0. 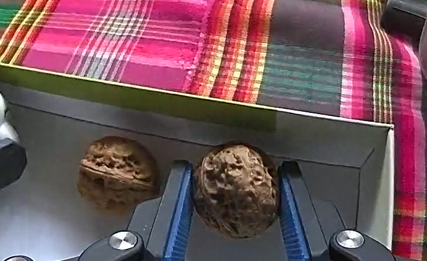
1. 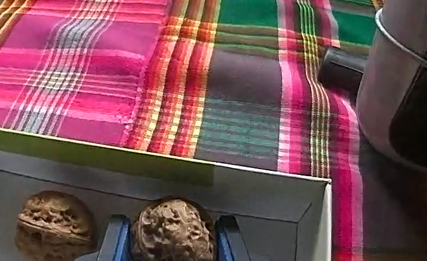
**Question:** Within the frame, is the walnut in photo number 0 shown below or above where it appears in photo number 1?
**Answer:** above

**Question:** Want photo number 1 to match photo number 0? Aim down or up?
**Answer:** down

